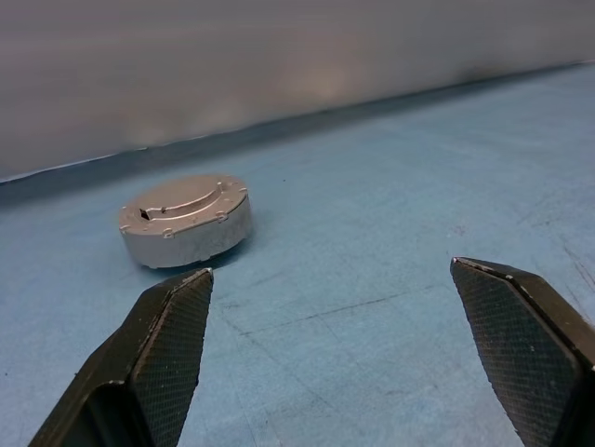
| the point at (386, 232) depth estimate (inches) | 10.2 |
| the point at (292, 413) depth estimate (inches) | 5.9 |
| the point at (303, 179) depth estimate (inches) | 13.9 |
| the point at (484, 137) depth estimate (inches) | 16.5 |
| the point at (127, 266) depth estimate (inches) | 10.2 |
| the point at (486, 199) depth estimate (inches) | 11.4 |
